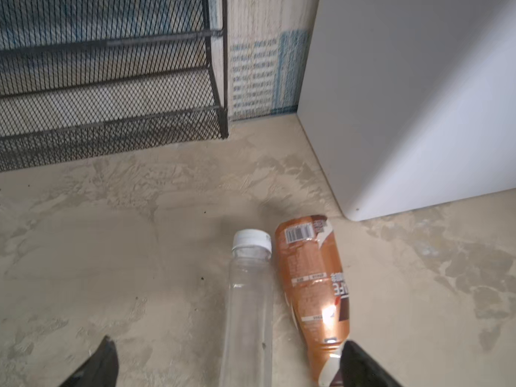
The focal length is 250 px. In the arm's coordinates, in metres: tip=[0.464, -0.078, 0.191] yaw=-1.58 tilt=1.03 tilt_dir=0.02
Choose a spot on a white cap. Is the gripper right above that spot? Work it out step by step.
White cap: pixel (248, 237)
Where the gripper would land: (232, 368)
Offset right in the picture ≈ 0.018 m
Offset up in the picture ≈ 0.103 m
Picture right, in the arm's axes = (cos(yaw), sin(yaw)) = (cos(-1.58), sin(-1.58)) = (-0.009, -1.000)
Picture up, in the arm's axes = (-sin(yaw), cos(yaw)) = (1.000, -0.009)
Move = offset right × picture right + offset up × picture up = 0.018 × (-0.009, -1.000) + 0.103 × (1.000, -0.009) = (0.103, -0.019) m
Goal = tip + move = (0.464, -0.078) + (0.103, -0.019) = (0.567, -0.097) m
Length of the move = √(0.103² + (-0.019)²) = 0.105 m
Lined up (within 0.02 m)? 0.105 ≥ 0.02, so no
